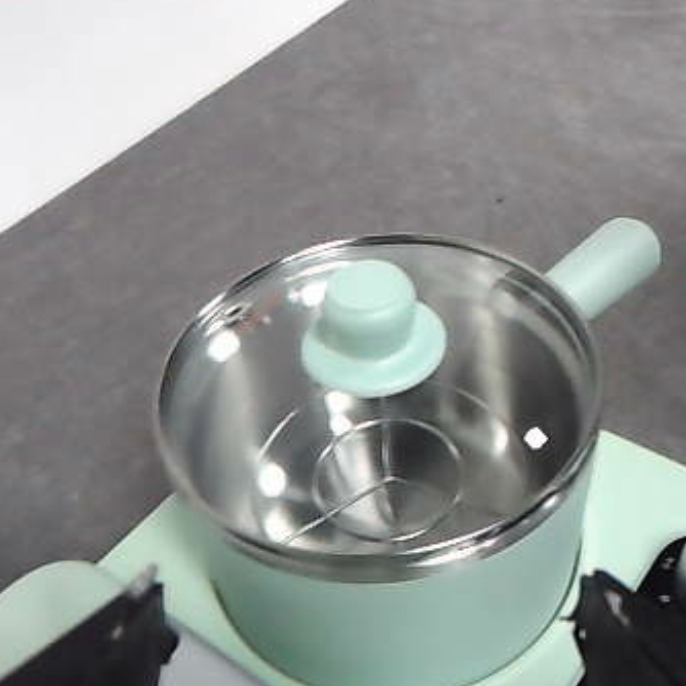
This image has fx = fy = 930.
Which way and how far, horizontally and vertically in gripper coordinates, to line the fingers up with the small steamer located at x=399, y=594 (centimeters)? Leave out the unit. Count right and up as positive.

0.7, -9.2

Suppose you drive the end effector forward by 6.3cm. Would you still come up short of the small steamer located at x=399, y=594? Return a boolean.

True

